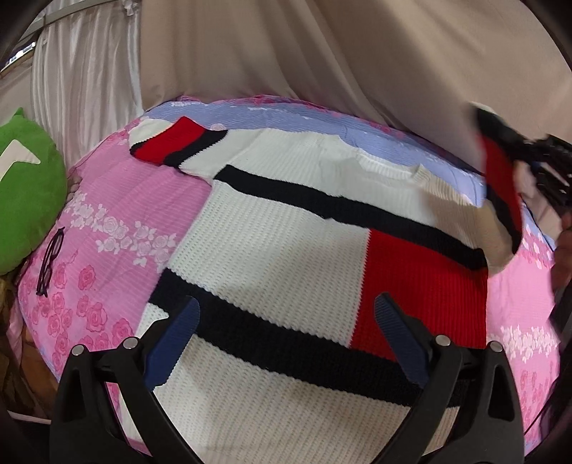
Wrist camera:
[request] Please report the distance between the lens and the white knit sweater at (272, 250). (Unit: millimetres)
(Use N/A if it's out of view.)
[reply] Around 255 millimeters.
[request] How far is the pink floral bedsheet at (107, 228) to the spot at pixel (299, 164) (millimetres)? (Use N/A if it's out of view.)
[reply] Around 332 millimeters.
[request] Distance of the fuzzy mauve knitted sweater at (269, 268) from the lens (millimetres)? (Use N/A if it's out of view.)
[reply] N/A
